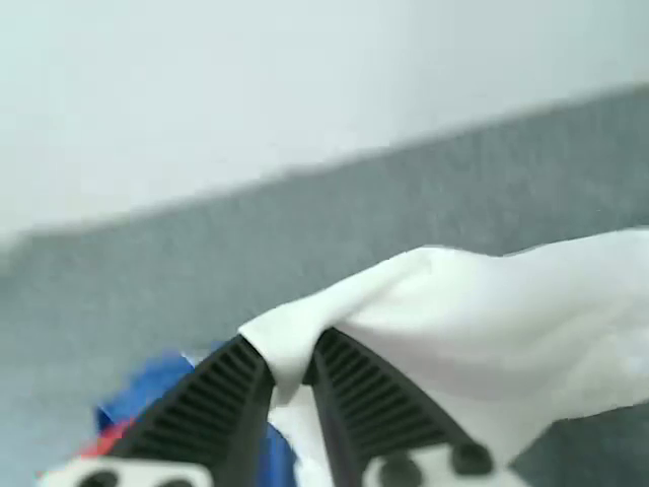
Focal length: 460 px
Question: From the spot at pixel (x=473, y=102), how far is the spot at pixel (x=86, y=294), in cm? A rough figure will do. Just the number.
Answer: 44

Question: Which of the spot at pixel (x=349, y=263) and the spot at pixel (x=125, y=416) is at the front, depth-wise?
Answer: spot at pixel (x=125, y=416)

Question: Please report the distance between the lens and the spot at pixel (x=86, y=294). Give it in cm. A rough figure will do. Just the number.
Answer: 48

Question: Along the viewing direction, how far away is the spot at pixel (x=529, y=191), in cm? A rough figure will do. Just the number.
Answer: 41

